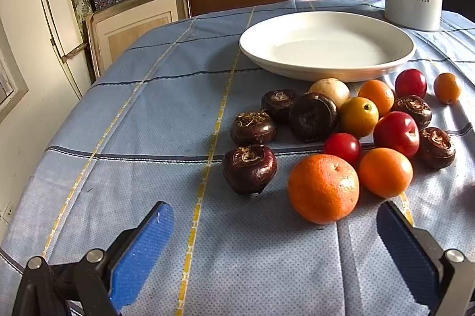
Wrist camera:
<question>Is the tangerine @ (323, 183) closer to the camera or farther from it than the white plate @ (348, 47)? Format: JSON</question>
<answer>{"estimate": "closer"}</answer>
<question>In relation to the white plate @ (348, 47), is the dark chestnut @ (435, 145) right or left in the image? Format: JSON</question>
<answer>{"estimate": "right"}</answer>
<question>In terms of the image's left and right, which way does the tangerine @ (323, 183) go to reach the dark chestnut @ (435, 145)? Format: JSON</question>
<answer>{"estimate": "right"}</answer>
